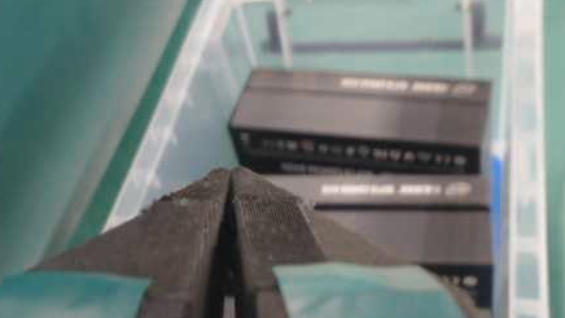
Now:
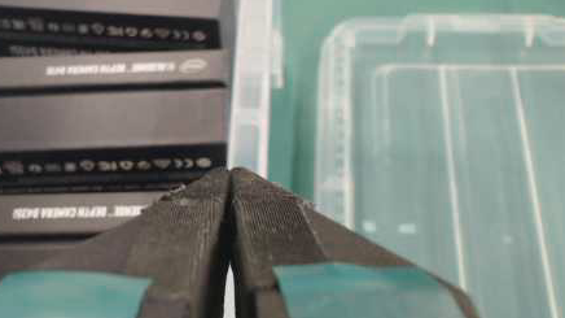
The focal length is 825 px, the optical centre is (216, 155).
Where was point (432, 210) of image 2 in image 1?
out of view
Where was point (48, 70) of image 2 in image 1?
[323, 189]
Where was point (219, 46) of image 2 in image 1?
[479, 170]
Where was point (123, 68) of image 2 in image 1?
[392, 189]
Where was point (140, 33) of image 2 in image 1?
[403, 156]
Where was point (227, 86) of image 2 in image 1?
[490, 210]
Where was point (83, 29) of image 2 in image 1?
[350, 151]
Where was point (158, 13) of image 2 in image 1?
[422, 139]
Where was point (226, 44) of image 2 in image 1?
[485, 169]
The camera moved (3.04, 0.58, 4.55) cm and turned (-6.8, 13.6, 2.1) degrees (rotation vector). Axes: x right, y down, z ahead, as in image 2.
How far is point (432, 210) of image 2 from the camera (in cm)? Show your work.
In image 1: out of view, so can't triangulate
Estimated depth ≈ 45.4 cm
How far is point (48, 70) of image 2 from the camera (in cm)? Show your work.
In image 1: (323, 189)
Lens distortion: small
Corrected for the turn = (323, 189) rotated by (6.8, -13.6, -2.1) degrees = (125, 90)
Shift in x = 125 - 48 = 77 px
Pixels from centre = 125 - 216 = -91 px
Depth = (focal length × move right - pixels from centre × move ahead) / shift = (825 × 3.04 - (-91) × 4.55) / 77 = (2508 - (-414.05)) / 77 = 2922.05 / 77 = 37.9 cm
